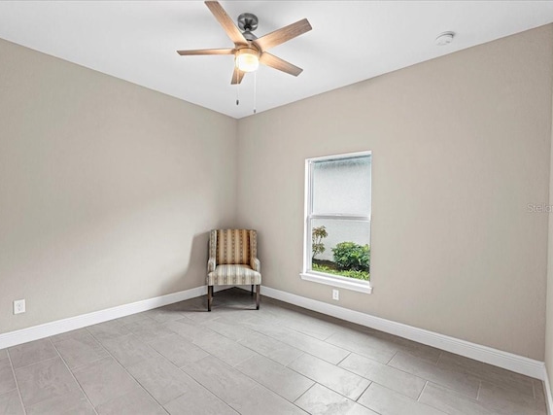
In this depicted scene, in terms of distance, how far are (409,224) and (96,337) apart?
325 centimetres

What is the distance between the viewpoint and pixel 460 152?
2.63m

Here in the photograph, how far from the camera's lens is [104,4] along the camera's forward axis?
2.03 metres

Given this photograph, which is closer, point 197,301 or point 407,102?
point 407,102

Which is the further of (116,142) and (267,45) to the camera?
(116,142)

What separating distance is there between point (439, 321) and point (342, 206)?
152 centimetres

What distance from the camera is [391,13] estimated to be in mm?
2152

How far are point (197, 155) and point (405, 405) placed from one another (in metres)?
3.53

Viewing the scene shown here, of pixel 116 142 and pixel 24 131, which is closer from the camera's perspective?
pixel 24 131

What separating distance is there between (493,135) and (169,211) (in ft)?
11.4

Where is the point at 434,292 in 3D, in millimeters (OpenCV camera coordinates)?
(1480, 793, 2778)

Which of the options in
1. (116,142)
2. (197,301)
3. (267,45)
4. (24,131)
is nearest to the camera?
(267,45)

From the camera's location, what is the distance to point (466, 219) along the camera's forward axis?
260cm

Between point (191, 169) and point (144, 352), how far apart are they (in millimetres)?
2329

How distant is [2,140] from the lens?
2442 millimetres

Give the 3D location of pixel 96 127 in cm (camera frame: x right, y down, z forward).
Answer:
(-193, -85, 304)

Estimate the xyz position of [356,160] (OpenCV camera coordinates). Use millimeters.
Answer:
(929, -546, 3438)

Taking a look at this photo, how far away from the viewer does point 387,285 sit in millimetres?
3081

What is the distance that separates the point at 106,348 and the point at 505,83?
408 centimetres

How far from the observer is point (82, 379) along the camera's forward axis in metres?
2.09

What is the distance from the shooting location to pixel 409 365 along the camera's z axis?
2426 millimetres

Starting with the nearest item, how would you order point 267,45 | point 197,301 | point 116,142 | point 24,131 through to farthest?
point 267,45
point 24,131
point 116,142
point 197,301

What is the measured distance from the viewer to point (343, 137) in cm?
342
